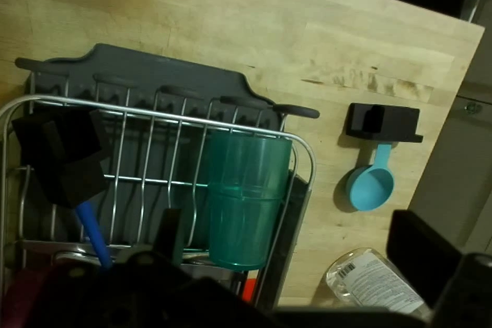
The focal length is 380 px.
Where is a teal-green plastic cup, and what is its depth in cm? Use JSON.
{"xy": [248, 200], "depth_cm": 38.2}
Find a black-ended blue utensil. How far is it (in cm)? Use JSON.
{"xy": [94, 234], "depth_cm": 39.3}
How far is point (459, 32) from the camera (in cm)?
52.6
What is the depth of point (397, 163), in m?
0.58
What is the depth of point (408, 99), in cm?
54.6
